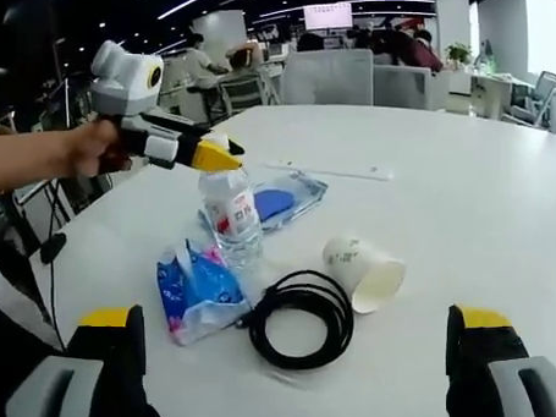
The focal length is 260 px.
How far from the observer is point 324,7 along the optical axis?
257.3cm

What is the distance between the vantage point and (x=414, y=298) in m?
0.27

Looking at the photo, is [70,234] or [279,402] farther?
[70,234]

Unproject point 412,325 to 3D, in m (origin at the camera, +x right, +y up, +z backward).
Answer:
(0.149, -0.135, -0.242)

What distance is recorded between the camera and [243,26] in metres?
4.52

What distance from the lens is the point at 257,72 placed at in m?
2.65

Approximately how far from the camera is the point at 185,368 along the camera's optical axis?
0.24 m

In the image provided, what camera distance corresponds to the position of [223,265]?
353mm

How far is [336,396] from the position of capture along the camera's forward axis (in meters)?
0.20

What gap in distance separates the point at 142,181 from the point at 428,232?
2.439 feet

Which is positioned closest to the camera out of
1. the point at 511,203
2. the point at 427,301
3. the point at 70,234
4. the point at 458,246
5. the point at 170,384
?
the point at 170,384

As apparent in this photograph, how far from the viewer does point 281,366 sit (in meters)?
0.23

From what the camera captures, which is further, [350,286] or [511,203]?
[511,203]

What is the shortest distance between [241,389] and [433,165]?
1.865 feet

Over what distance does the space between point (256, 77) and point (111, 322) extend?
9.915 ft

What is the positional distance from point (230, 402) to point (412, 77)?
1615 mm

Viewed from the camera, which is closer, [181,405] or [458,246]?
[181,405]

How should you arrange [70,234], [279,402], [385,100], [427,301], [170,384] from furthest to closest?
[385,100] > [70,234] > [427,301] > [170,384] > [279,402]

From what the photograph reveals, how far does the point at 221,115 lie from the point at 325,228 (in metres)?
3.86

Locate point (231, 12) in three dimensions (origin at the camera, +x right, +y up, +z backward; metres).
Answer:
(-1.052, 4.149, -4.314)

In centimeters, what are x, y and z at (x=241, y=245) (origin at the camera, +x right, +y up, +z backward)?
(-4.4, -4.4, -30.9)

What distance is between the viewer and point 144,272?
0.39m

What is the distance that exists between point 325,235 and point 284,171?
0.25 m
